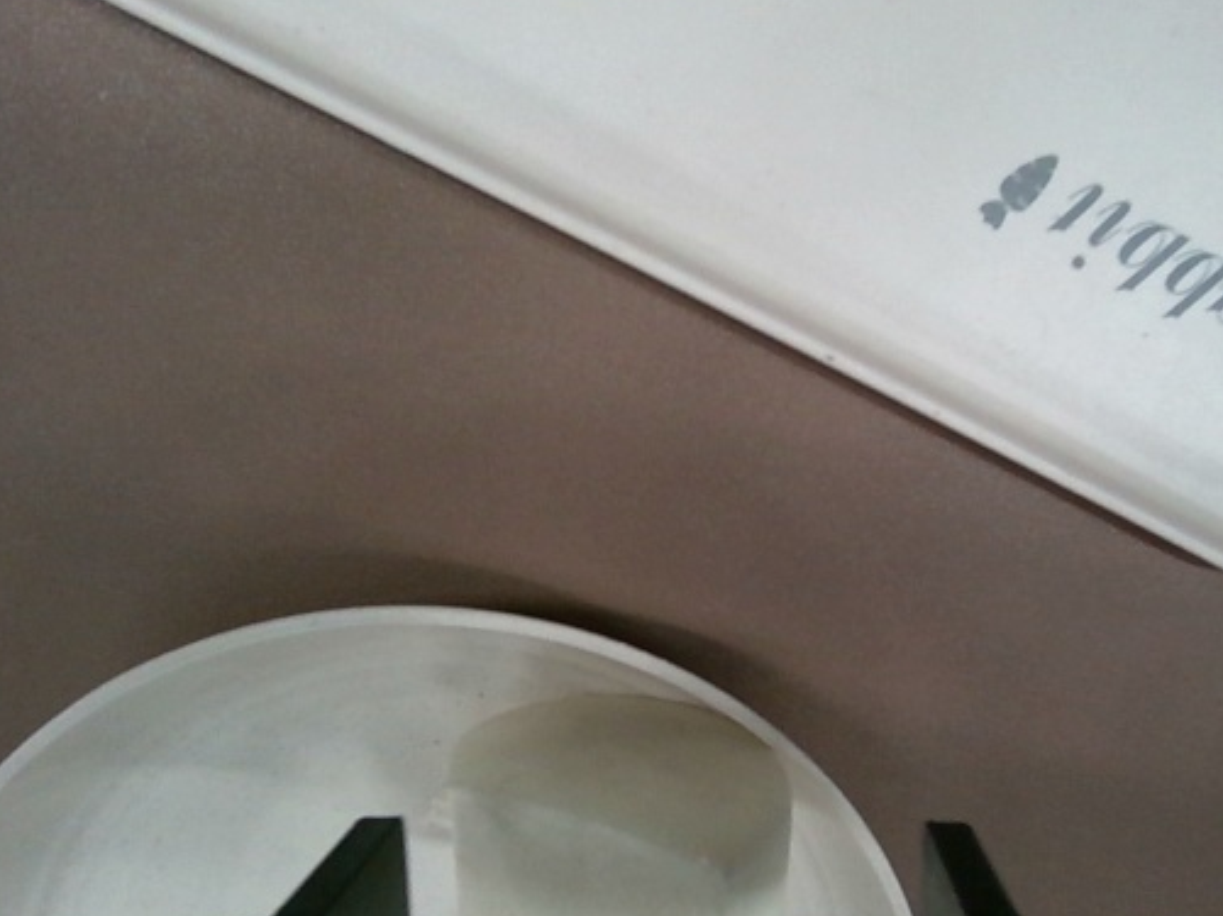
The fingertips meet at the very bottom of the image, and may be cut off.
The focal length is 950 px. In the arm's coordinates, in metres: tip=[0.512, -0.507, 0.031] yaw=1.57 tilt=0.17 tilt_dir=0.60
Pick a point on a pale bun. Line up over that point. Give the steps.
Pale bun: at (626, 841)
Going straight down, the gripper lands at: (663, 883)
Offset right in the image: about -0.006 m
Offset up in the image: about 0.013 m
Image right, in the arm's axes = (cos(yaw), sin(yaw)) = (cos(1.57), sin(1.57)) = (0.001, 1.000)
Image up, in the arm's axes = (-sin(yaw), cos(yaw)) = (-1.000, 0.001)
Move = offset right * image right + offset up * image up = -0.006 * (0.001, 1.000) + 0.013 * (-1.000, 0.001) = (-0.013, -0.006) m
Goal = tip + move = (0.512, -0.507) + (-0.013, -0.006) = (0.499, -0.513) m
Distance to move = sqrt((-0.013)^2 + (-0.006)^2) = 0.014 m
Lined up before moving (within 0.02 m)? 0.014 < 0.02, so yes
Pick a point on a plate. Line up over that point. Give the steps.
Plate: at (201, 856)
Going straight down, the gripper lands at: (663, 883)
Offset right in the image: about -0.090 m
Offset up in the image: about -0.005 m (as if seen from straight overhead; perspective puts the point's pixel above the landing spot)
Image right, in the arm's axes = (cos(yaw), sin(yaw)) = (cos(1.57), sin(1.57)) = (0.001, 1.000)
Image up, in the arm's axes = (-sin(yaw), cos(yaw)) = (-1.000, 0.001)
Move = offset right * image right + offset up * image up = -0.090 * (0.001, 1.000) + (-0.005) * (-1.000, 0.001) = (0.005, -0.090) m
Goal = tip + move = (0.512, -0.507) + (0.005, -0.090) = (0.517, -0.597) m
Distance to move = sqrt(0.005^2 + (-0.090)^2) = 0.090 m
Lined up before moving (within 0.02 m)? 0.090 >= 0.02, so no
